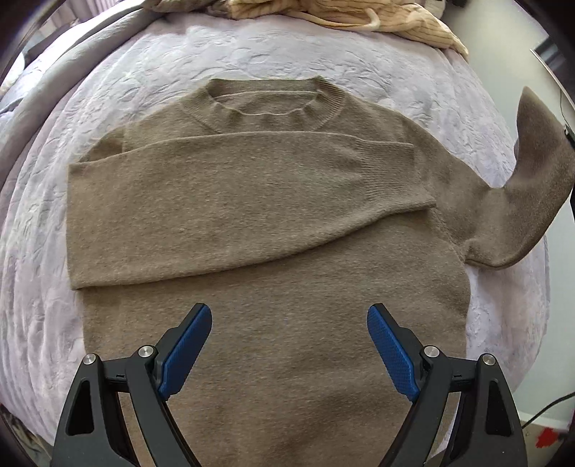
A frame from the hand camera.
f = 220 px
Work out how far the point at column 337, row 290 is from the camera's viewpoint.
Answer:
Around 17.9 cm.
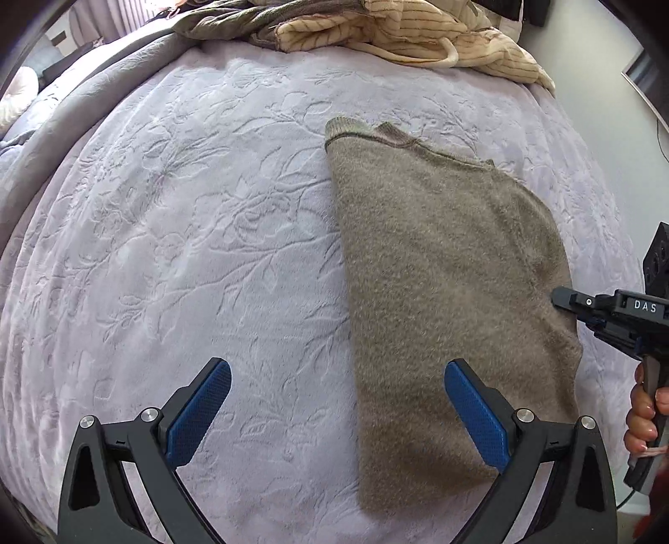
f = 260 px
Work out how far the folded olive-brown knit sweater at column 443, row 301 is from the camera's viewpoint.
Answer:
Around 15.5 cm.
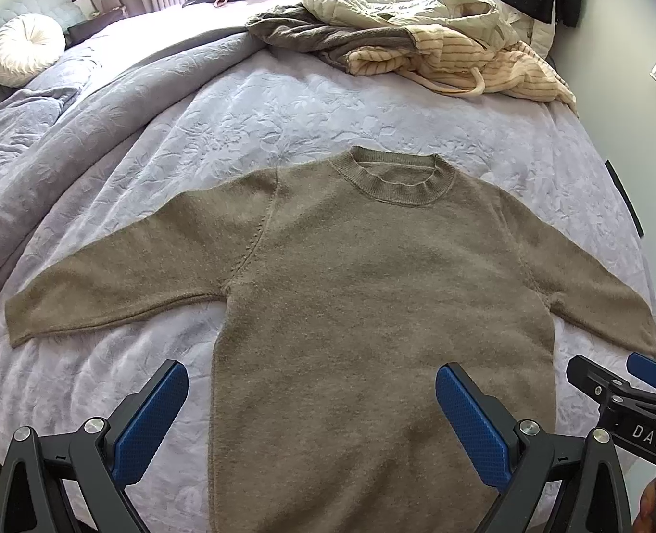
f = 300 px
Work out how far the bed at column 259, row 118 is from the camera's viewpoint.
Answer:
Around 42.8 cm.
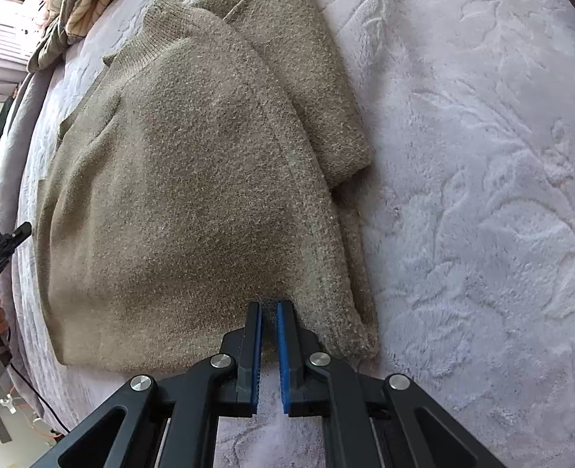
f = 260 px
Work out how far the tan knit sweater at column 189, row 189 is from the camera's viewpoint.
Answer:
Around 11.7 cm.
